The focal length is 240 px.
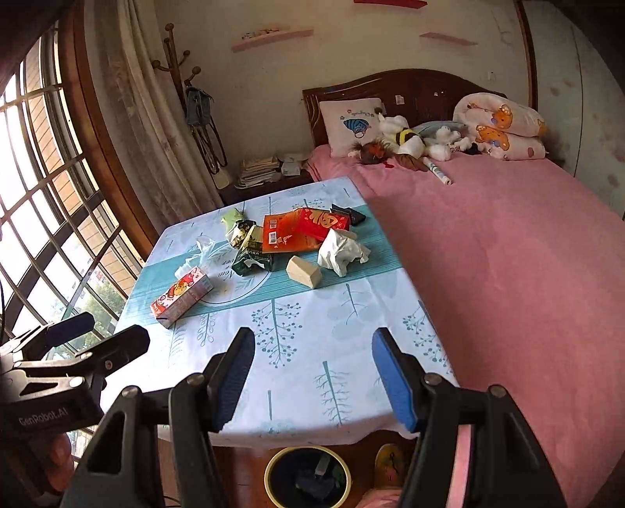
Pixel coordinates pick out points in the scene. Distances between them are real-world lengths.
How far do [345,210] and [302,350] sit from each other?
300 millimetres

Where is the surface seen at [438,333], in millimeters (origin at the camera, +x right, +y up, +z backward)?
(256, -131, -428)

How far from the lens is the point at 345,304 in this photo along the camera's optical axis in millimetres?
368

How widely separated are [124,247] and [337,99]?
1.427m

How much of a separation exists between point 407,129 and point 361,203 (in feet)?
2.864

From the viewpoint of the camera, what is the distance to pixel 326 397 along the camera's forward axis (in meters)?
0.269

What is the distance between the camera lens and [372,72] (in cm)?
115.9

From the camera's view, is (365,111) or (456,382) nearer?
(456,382)

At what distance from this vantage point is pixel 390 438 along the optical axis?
686 millimetres

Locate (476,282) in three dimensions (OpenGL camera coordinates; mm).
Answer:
(402, -34, -491)

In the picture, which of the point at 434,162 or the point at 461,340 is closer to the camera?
the point at 461,340

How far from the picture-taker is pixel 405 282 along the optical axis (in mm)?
374

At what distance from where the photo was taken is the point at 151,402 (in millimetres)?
64

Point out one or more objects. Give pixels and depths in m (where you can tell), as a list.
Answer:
- green wrapper (231, 216)
- orange wrapper (279, 233): 0.472 m
- red packet (322, 223): 0.453 m
- bin (307, 479)
- dark green pack (252, 260): 0.447 m
- pink bed (508, 274): 0.480 m

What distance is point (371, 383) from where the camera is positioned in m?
0.271

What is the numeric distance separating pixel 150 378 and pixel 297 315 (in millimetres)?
300

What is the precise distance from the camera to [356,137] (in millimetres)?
1176

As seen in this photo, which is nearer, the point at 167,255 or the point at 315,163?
the point at 167,255
